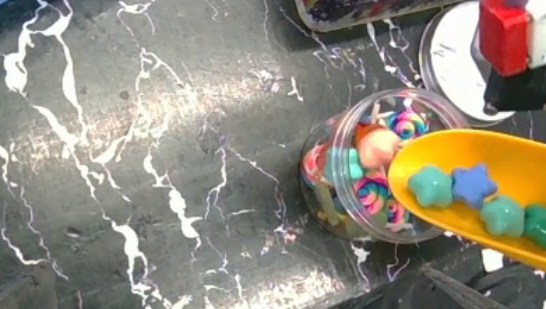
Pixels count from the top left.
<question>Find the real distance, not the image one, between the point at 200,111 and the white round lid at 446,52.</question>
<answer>17 centimeters</answer>
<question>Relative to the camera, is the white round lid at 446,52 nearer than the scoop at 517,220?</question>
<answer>Nope</answer>
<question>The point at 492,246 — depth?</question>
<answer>29 centimeters</answer>
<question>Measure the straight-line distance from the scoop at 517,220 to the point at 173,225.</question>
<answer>18 centimeters</answer>
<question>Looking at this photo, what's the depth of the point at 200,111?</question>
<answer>35 centimeters</answer>
